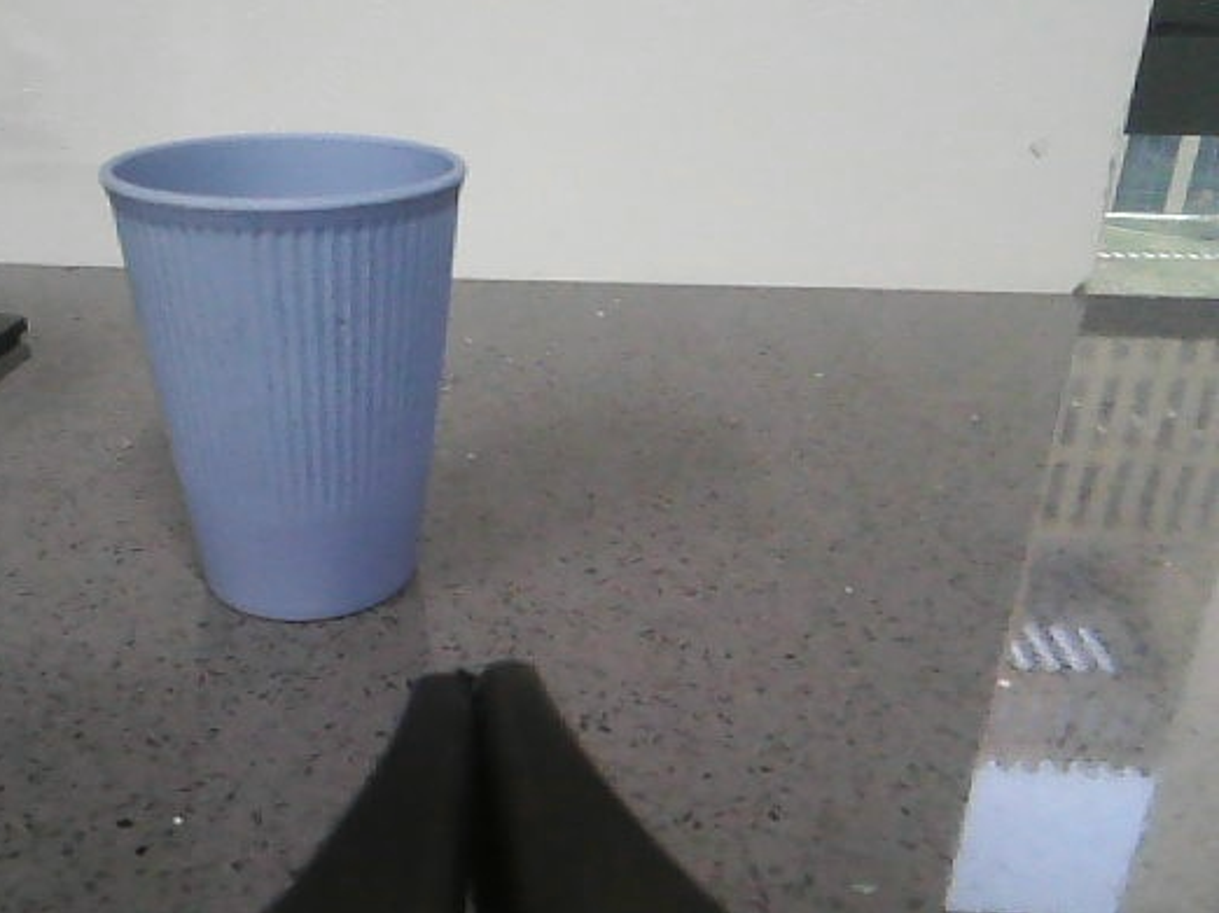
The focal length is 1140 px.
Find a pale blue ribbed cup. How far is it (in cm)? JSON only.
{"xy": [293, 360], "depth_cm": 24.3}
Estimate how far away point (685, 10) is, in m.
0.509
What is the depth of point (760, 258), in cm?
55.5
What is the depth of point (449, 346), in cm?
46.6
